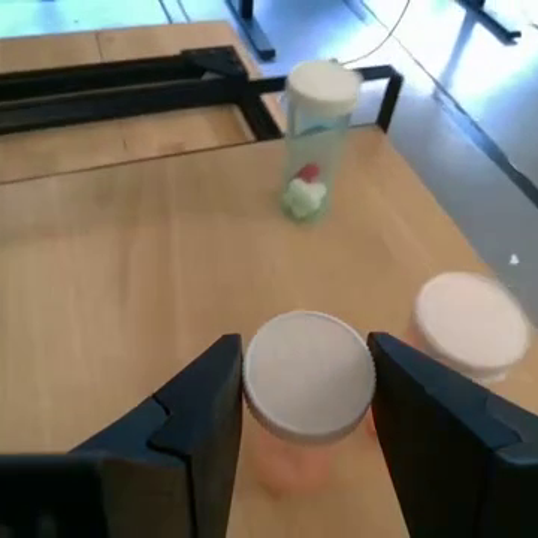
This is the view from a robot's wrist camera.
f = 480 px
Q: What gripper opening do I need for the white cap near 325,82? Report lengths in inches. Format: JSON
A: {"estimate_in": 1.0}
